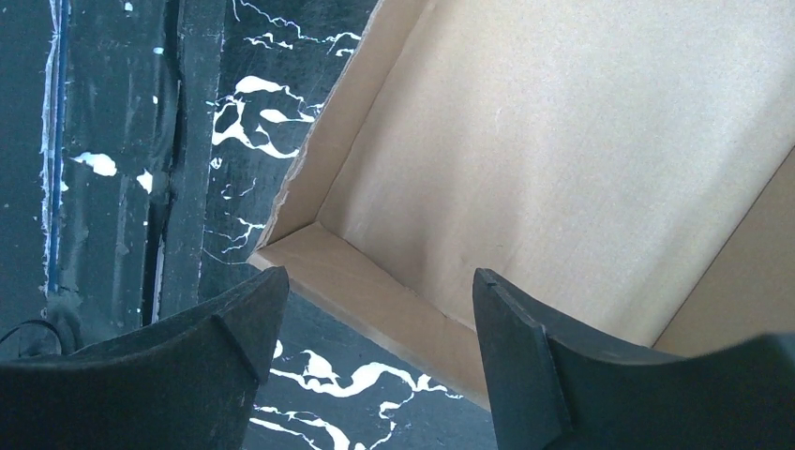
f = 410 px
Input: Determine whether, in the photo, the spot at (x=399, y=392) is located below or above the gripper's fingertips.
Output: below
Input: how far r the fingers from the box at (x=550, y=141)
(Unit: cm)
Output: 11.1 centimeters
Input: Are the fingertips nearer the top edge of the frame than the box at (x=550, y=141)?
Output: no
